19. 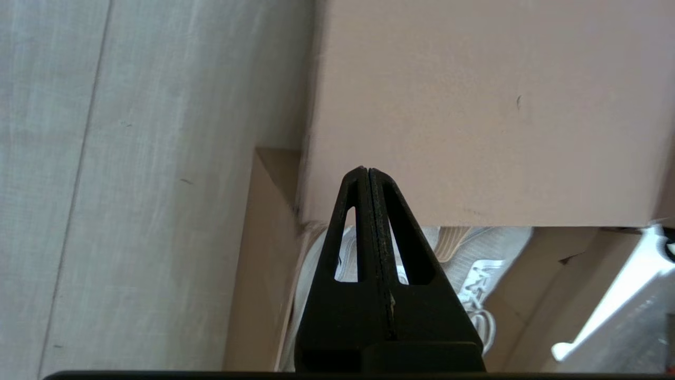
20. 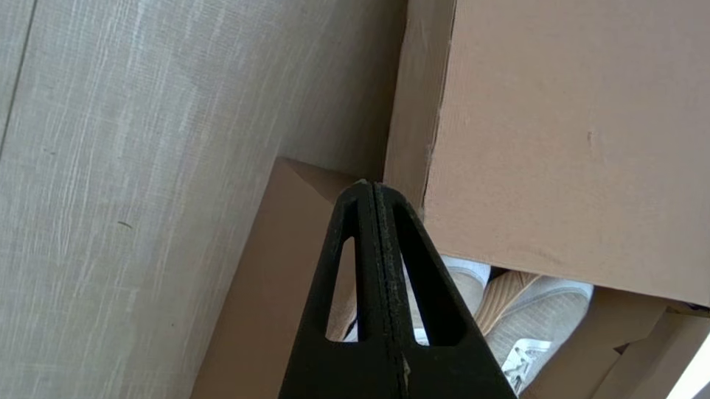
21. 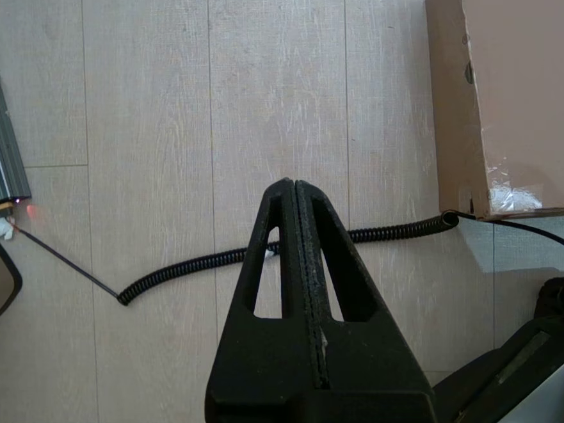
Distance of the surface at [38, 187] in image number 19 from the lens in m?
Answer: Looks like 0.205 metres.
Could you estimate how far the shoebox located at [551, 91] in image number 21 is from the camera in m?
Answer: It's about 0.469 metres away.
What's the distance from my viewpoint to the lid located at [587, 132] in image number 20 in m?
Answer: Roughly 0.259 metres from the viewpoint.
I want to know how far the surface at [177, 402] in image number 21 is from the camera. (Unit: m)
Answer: 0.677 metres from the camera.
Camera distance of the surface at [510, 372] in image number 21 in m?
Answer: The surface at [510, 372] in image number 21 sits about 0.410 metres away.
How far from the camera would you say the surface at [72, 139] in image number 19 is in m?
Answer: That's 0.202 metres.
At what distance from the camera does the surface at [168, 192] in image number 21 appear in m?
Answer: 0.658 metres.
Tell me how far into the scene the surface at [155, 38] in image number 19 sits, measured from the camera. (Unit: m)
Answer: The surface at [155, 38] in image number 19 sits about 0.198 metres away.
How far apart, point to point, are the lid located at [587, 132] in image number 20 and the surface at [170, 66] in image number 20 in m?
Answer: I get 0.218 metres.
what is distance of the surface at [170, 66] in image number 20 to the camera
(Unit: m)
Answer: Depth: 0.233 metres.
